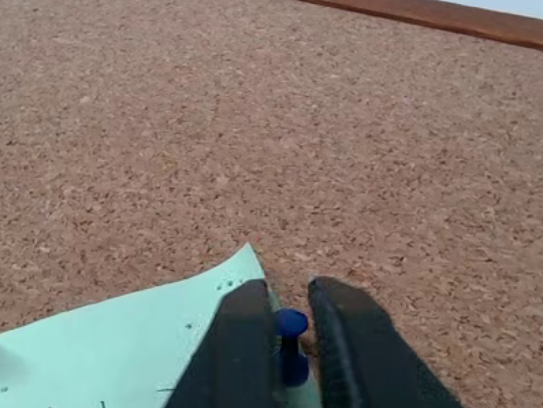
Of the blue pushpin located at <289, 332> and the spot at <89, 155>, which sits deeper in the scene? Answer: the spot at <89, 155>
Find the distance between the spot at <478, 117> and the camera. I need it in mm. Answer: roughly 158 millimetres
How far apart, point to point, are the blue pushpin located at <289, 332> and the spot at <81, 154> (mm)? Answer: roughly 86 millimetres
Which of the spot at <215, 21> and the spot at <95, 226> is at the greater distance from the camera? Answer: the spot at <215, 21>
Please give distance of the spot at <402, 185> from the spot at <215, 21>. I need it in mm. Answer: roughly 108 millimetres
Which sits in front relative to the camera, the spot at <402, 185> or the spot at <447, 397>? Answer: the spot at <447, 397>
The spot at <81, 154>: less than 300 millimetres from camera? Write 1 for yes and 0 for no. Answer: 1
